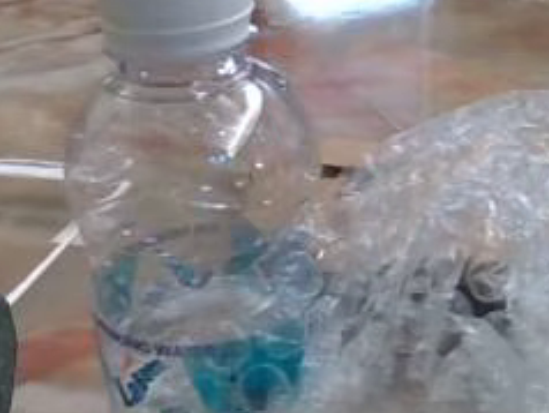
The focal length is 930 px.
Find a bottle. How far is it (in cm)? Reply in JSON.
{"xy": [192, 158], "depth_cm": 18.3}
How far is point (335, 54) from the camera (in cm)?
55.1
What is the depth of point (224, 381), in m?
0.20
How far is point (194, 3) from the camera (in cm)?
17.2
